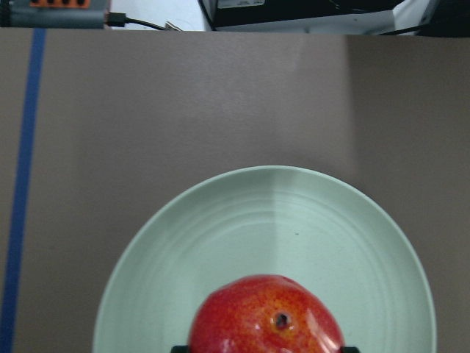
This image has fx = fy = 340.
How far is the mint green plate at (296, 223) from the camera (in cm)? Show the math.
Physical size ≈ 21.5 cm
Edges: (120, 259), (418, 259)
Size in the image = 418 - 120 = 298 px
Distance from the camera = focal length * physical size / size in the image = 340 * 21.5 / 298 = 24.5 cm
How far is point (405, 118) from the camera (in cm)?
29.1
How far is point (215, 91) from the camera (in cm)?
28.7
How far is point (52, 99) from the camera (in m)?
0.276
